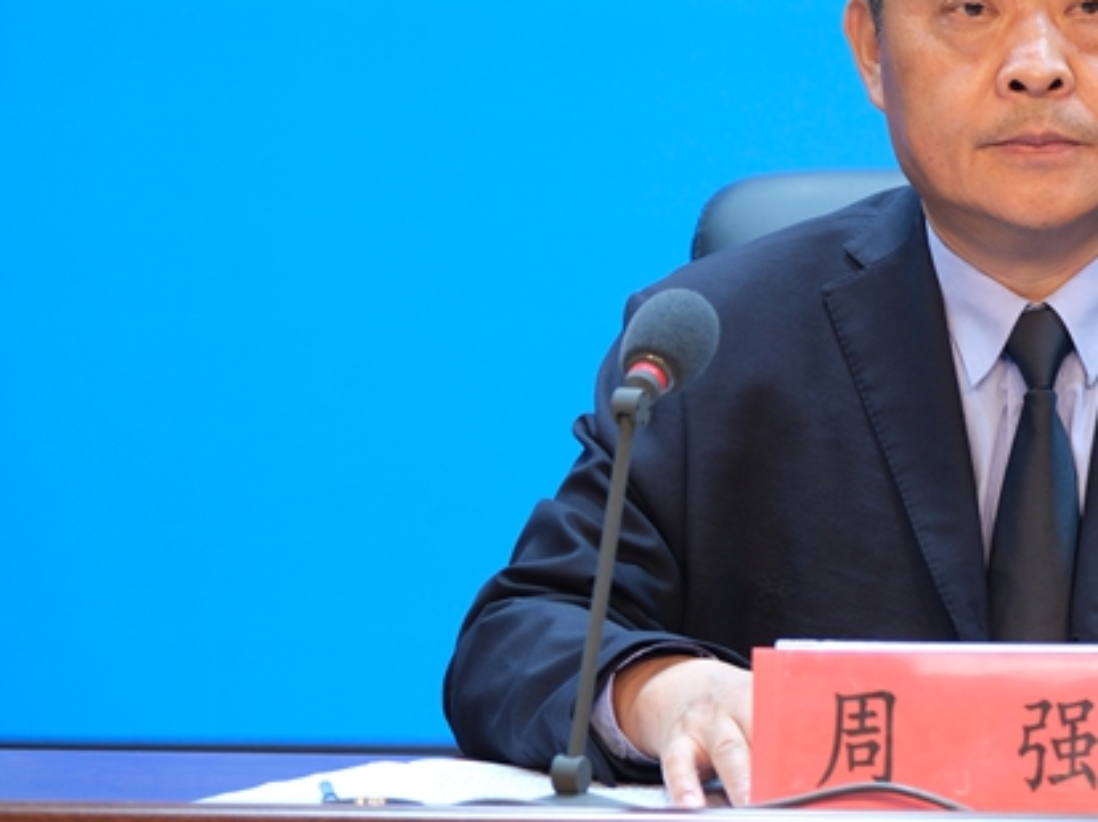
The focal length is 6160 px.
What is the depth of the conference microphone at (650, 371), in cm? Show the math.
Opposite edges: (694, 290), (552, 783)
True span across the view ≈ 25.5 cm
Span in the image = sqrt((694 - 552)^2 + (783 - 290)^2) = 513 px
Depth = focal length * true span / span in the image = 6160 * 25.5 / 513 = 306.2 cm
